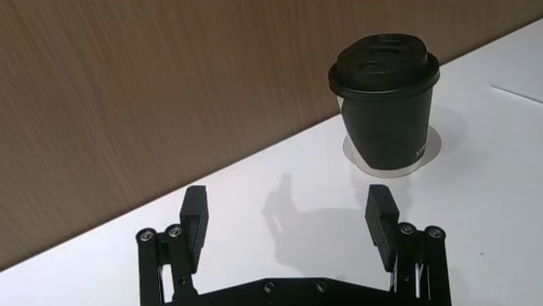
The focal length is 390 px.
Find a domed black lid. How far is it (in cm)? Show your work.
Position in the image: (385, 63)
Opposite edges: (330, 69), (438, 61)
Apparent span = √((438 − 330)² + (69 − 61)²) = 108 px
True span ≈ 8.4 cm
Distance = focal length × true span ÷ apparent span = 390 × 8.4 ÷ 108 = 30.3 cm
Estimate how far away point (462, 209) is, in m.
0.30
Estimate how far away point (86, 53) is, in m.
0.32
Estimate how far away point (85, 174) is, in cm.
35.6
